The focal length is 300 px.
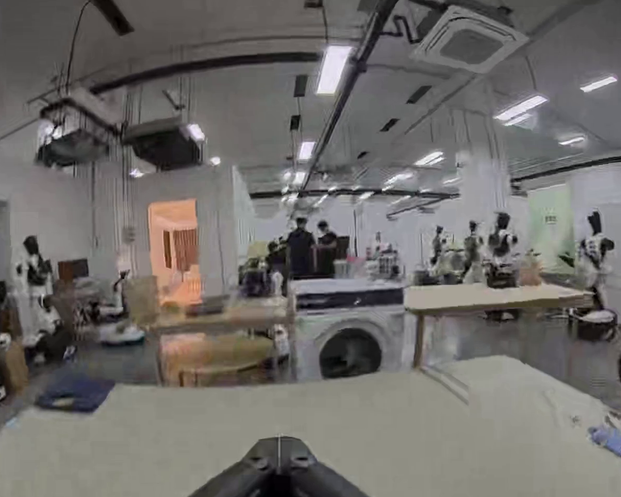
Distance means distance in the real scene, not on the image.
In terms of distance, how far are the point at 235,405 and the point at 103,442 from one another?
1.433 ft

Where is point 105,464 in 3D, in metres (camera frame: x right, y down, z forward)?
(-0.482, 0.493, 0.452)

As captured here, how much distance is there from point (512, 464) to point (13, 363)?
139.76 inches

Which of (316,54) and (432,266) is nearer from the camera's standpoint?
(316,54)

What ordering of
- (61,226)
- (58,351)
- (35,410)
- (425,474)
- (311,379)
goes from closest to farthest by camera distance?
(425,474) → (35,410) → (311,379) → (58,351) → (61,226)

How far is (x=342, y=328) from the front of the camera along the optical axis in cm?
145.4

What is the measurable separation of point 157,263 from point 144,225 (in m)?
0.898

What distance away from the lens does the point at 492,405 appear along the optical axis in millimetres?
728

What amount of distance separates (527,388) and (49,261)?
4.411 metres

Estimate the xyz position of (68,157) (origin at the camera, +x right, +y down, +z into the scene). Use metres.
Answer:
(-4.526, -2.046, 4.369)

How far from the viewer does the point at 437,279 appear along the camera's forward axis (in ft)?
20.317

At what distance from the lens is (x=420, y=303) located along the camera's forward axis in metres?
1.607

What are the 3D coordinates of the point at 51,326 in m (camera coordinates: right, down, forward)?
(-3.031, 0.773, 2.508)

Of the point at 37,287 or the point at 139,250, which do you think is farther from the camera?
the point at 139,250

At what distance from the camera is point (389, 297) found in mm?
1493

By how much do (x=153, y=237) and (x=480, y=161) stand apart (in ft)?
24.512

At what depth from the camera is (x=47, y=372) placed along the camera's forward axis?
211.3 centimetres

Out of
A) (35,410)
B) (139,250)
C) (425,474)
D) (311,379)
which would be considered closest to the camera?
(425,474)

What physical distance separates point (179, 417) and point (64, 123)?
5.723 meters

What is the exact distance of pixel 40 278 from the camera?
253.6 cm

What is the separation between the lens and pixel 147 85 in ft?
17.799

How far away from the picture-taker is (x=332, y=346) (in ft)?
4.924

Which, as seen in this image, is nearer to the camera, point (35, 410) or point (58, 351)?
point (35, 410)
